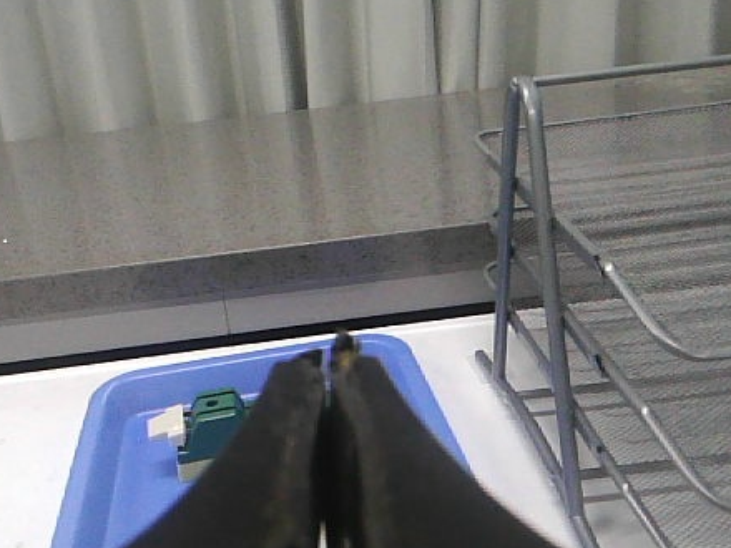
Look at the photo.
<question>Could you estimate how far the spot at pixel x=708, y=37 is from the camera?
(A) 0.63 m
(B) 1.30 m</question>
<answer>B</answer>
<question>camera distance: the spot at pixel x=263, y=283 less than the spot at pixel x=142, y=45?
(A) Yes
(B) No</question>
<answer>A</answer>
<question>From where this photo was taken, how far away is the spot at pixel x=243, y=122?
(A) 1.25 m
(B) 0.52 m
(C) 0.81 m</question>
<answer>A</answer>
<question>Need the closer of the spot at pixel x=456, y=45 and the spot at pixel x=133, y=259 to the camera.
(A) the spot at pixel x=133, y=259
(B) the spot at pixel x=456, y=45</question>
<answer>A</answer>
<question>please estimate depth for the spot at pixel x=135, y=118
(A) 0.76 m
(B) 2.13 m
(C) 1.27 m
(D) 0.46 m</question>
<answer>C</answer>
